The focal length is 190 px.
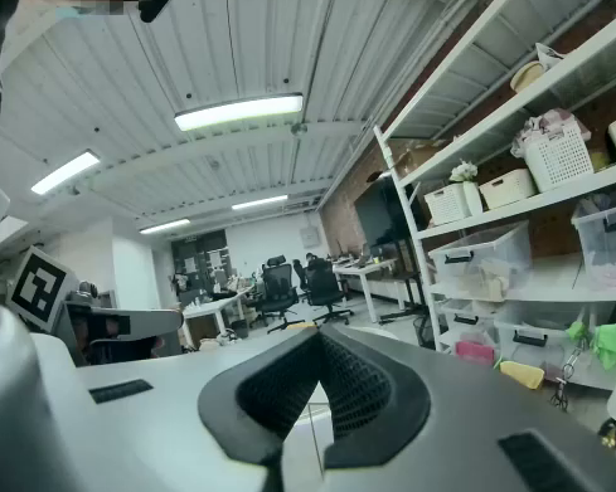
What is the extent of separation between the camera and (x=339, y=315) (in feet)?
9.404

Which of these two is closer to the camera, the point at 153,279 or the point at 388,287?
the point at 388,287

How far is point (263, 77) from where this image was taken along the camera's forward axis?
1484 millimetres

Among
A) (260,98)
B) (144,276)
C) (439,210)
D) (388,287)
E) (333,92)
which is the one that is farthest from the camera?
(144,276)

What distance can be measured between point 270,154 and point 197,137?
118.1cm

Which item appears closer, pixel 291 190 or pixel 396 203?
pixel 396 203

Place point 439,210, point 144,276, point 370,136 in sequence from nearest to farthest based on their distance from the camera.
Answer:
point 439,210 < point 370,136 < point 144,276

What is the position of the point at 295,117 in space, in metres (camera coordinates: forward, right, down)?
(2.186, -0.183, -1.673)

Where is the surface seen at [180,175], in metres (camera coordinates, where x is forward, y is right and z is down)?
(2.731, -2.118, -1.133)

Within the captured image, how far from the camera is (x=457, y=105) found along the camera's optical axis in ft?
3.201

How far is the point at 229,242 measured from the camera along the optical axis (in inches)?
183.89

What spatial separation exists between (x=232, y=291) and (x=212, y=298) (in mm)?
375

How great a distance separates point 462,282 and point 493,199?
47.9 centimetres

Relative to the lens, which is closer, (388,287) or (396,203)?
(396,203)

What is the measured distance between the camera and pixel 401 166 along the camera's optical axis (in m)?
1.284

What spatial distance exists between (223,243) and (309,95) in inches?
154.29

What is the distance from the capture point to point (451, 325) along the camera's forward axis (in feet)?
3.654

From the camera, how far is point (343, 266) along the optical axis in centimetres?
338.3

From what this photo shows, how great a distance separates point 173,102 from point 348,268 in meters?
3.122

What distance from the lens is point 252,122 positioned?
2.106 m

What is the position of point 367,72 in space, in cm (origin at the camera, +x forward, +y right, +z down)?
(161.6, 64.9, -197.2)

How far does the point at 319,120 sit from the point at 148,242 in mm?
4816

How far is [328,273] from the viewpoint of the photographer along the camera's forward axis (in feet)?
10.435
